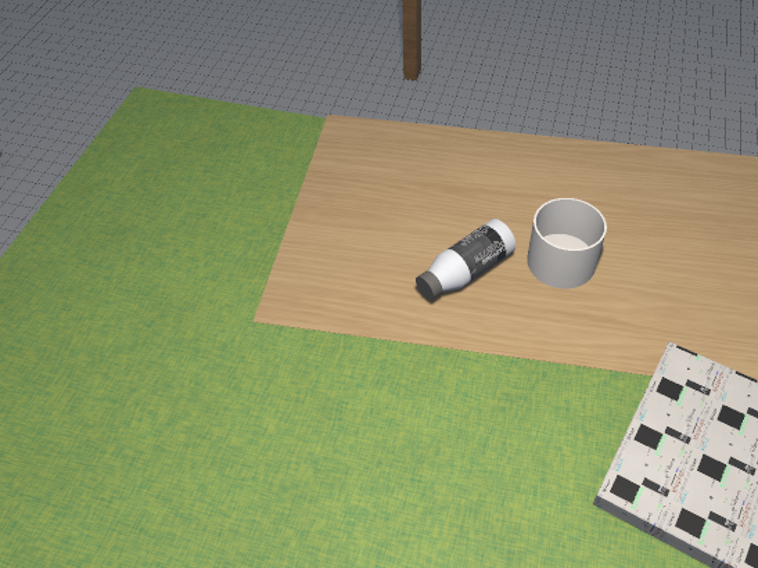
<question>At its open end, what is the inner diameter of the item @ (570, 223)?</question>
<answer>Around 7.4 cm.</answer>
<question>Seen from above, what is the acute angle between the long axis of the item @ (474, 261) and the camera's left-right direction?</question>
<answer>Around 39 deg.</answer>
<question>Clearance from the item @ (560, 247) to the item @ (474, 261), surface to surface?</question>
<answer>Around 1.5 cm.</answer>
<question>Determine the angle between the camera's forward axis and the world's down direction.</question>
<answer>Around 38 deg.</answer>
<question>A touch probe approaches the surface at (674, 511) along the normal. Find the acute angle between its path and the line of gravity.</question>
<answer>Around 0 deg.</answer>
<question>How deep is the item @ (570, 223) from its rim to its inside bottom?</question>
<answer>Around 5.8 cm.</answer>
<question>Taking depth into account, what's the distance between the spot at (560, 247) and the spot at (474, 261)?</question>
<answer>Around 9.3 cm.</answer>
